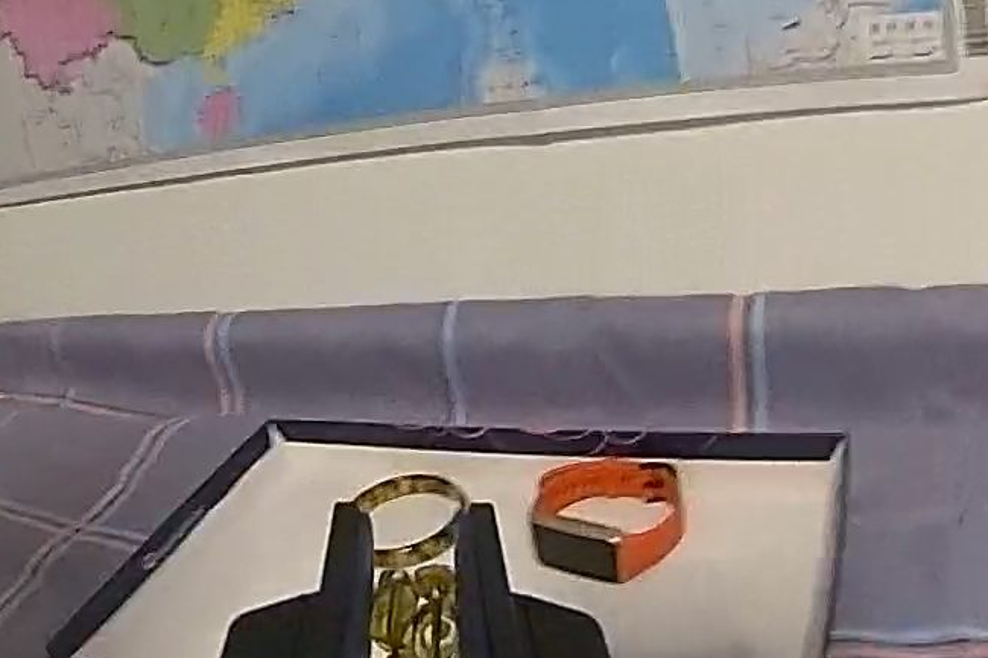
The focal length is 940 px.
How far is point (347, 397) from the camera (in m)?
0.576
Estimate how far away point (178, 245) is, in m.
0.628
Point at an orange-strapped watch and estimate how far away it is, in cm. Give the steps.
Pixel: (589, 549)
Edge pixels: (529, 521), (684, 521)
Span in the image = 684 - 529 = 155 px
True span ~ 6.4 cm
Distance from the camera = focal length * true span / span in the image = 940 * 6.4 / 155 = 38.8 cm
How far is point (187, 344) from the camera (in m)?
0.627
